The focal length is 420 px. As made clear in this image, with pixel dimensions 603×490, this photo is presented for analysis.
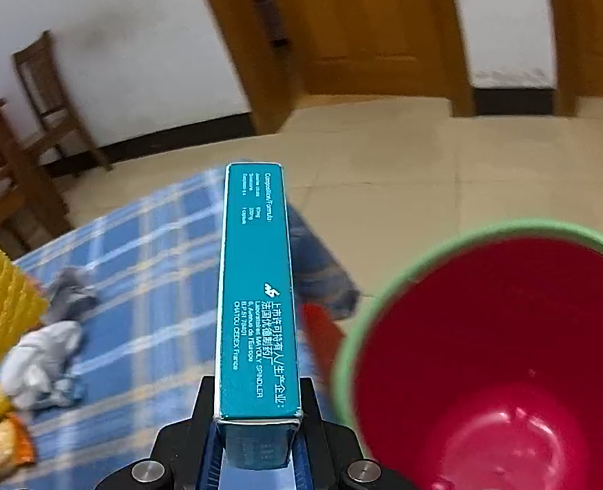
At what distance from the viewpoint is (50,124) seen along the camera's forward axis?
219.6 cm

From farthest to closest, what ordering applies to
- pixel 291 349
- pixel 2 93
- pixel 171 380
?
pixel 2 93
pixel 171 380
pixel 291 349

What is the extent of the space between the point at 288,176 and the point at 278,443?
153.6 centimetres

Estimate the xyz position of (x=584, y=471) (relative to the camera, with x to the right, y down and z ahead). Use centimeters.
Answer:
(29.7, 21.9, 31.8)

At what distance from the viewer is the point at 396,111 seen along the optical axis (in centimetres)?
178.2

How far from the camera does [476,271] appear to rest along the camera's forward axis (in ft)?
1.11

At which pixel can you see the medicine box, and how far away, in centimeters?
(257, 305), 10.3 centimeters

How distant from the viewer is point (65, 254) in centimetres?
45.3

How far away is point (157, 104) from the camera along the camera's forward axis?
2012mm

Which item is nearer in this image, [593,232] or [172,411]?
[172,411]

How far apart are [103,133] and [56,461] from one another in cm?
235.1

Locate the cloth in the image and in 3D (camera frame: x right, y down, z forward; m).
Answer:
(146, 257), at (-0.146, 0.010, 0.386)

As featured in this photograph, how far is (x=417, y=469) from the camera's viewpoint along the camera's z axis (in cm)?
39.7

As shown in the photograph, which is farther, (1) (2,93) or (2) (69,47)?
(1) (2,93)

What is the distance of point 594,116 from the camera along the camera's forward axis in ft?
4.56

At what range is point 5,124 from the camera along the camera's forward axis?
1.50m

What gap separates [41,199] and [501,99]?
1906mm

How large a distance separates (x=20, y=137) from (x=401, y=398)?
9.620 feet

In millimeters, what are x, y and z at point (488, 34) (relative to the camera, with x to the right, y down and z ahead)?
(714, -796, 1354)

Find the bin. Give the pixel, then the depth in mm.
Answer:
(510, 372), 415 mm
